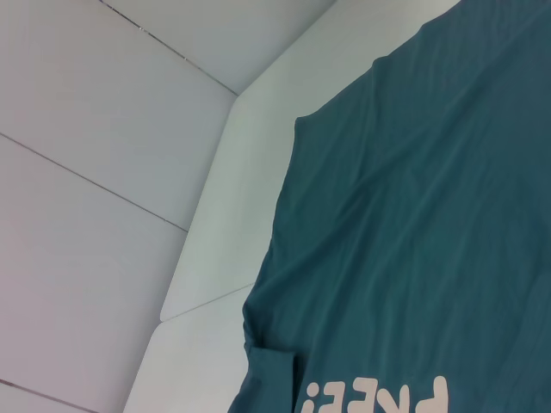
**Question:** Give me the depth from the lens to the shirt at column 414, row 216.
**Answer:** It's 49.6 cm away.

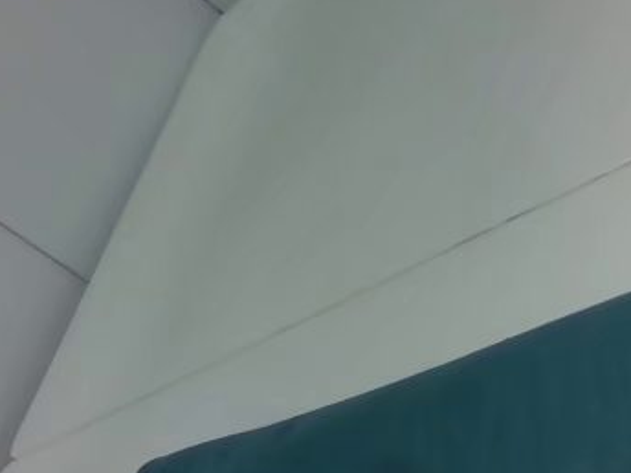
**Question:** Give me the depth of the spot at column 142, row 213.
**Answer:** It's 105.3 cm away.

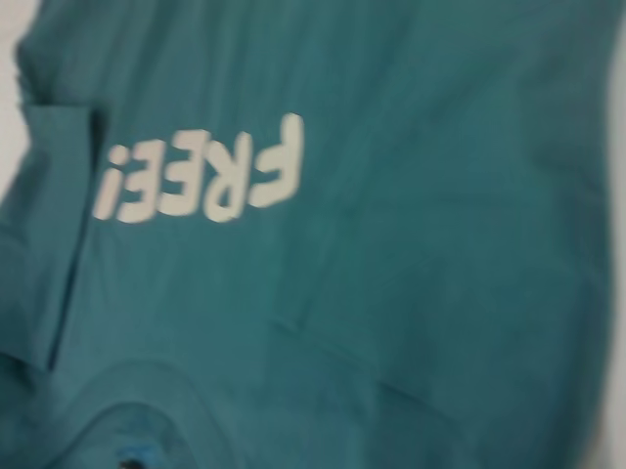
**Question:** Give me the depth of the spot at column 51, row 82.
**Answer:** It's 48.2 cm away.

